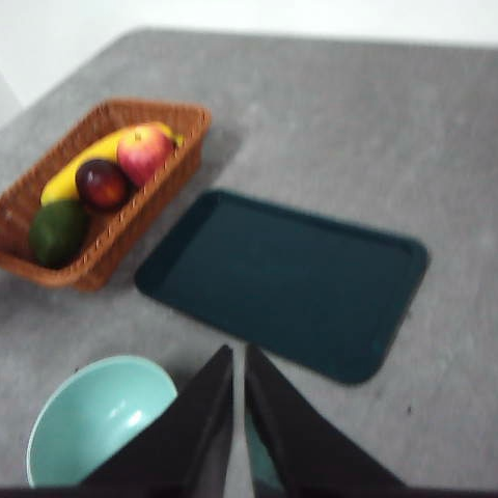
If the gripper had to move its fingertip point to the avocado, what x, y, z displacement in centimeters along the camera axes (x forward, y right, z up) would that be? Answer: 39.7, -19.8, 5.0
